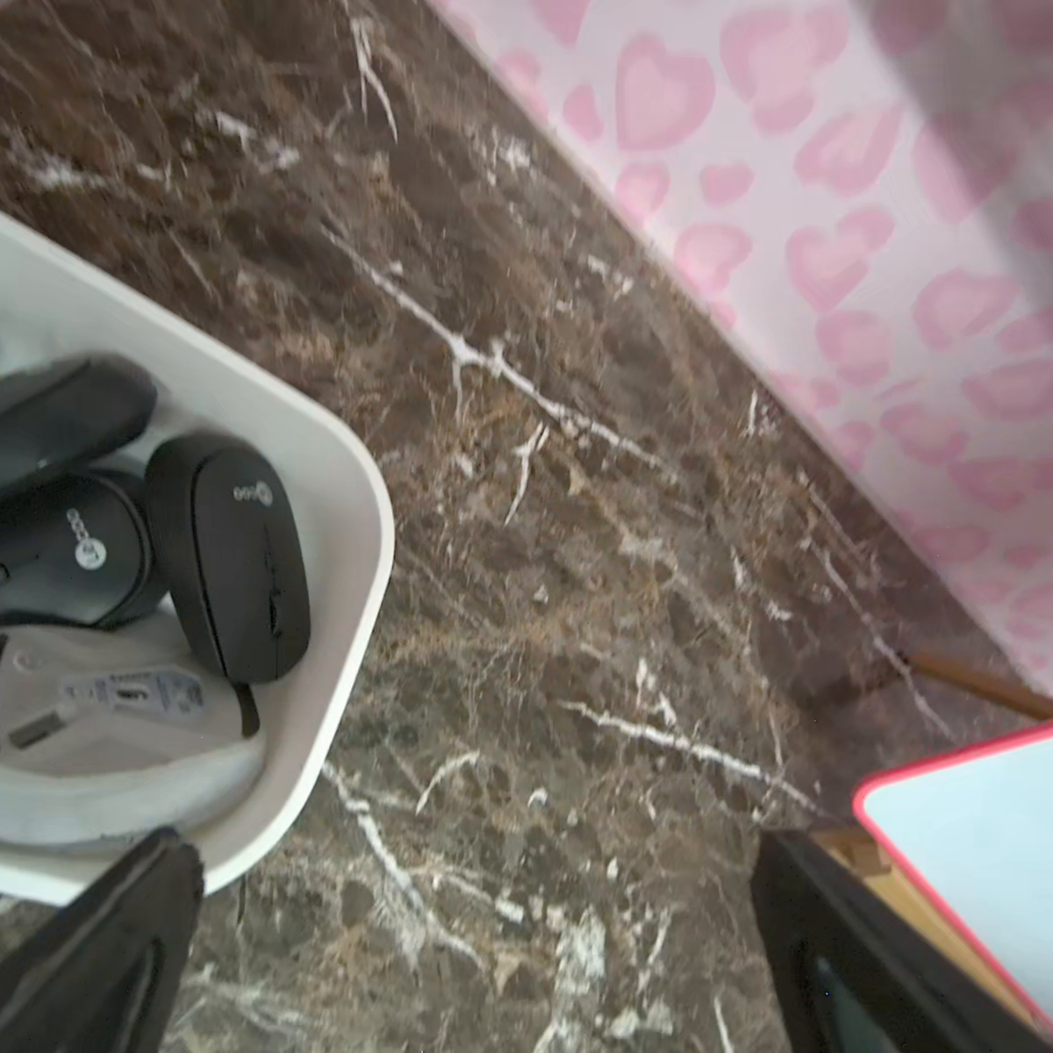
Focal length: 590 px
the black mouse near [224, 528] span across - 5.2 cm
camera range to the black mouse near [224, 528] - 22.6 cm
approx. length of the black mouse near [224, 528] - 9.6 cm
